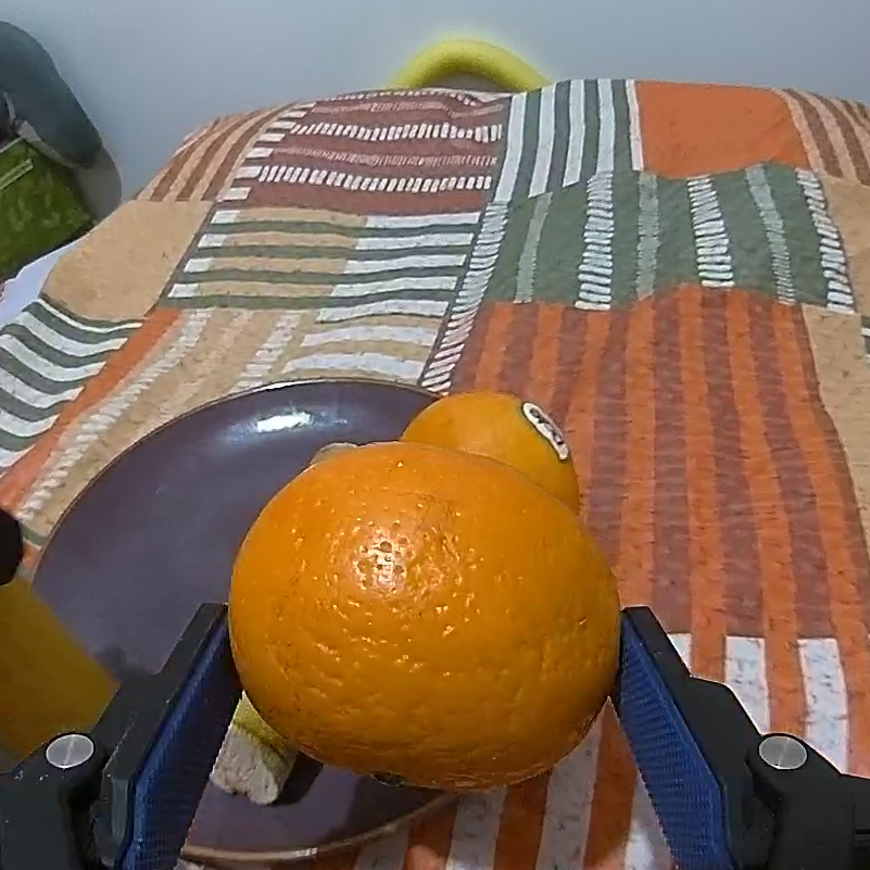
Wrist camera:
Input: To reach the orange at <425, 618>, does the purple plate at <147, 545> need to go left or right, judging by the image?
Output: right
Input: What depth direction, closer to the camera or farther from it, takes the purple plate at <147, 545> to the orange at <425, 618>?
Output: closer
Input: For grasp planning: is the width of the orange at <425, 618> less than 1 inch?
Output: no
